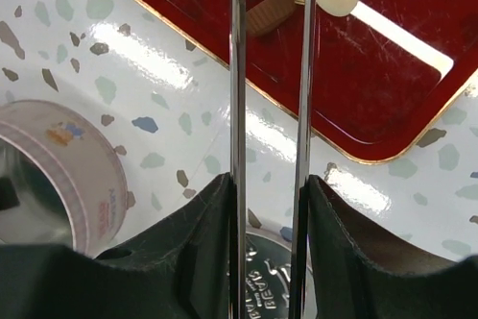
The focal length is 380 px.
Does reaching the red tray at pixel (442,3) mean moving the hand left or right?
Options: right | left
right
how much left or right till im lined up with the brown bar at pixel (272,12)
right 0.1cm
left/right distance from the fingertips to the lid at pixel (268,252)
left 0.2cm
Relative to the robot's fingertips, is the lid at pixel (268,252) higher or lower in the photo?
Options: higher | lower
lower
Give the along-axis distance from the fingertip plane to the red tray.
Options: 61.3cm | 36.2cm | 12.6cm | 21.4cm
12.6cm
